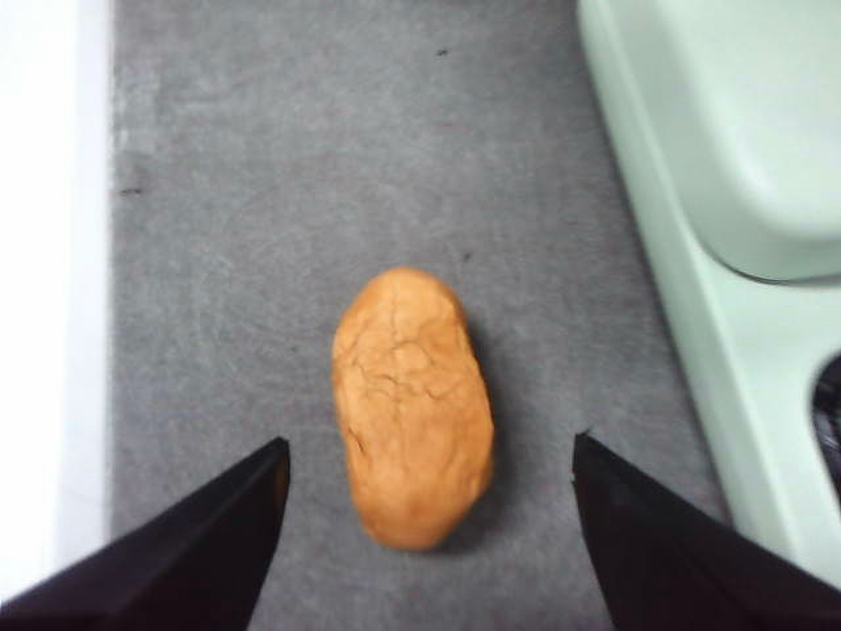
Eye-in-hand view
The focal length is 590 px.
1. Work out how long the potato at [413, 410] is. Measure in cm. Just the number.
8.9
2. the potato at [413, 410], width
Measure in cm. Just the number.
4.8
3. What is the depth value of the potato at [413, 410], in cm? Just the number.
18.3
